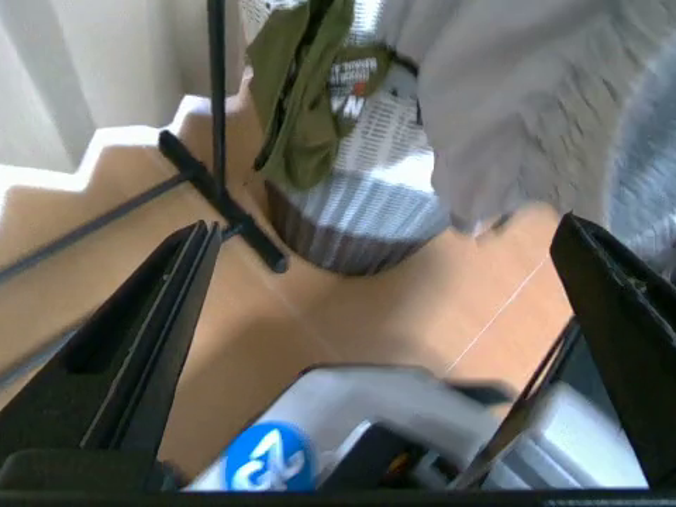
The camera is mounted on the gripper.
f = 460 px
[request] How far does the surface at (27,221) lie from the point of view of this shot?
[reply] The depth is 88.7 cm.
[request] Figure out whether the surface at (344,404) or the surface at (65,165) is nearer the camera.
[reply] The surface at (344,404) is in front.
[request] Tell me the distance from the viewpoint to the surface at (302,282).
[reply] Its depth is about 94.3 cm.
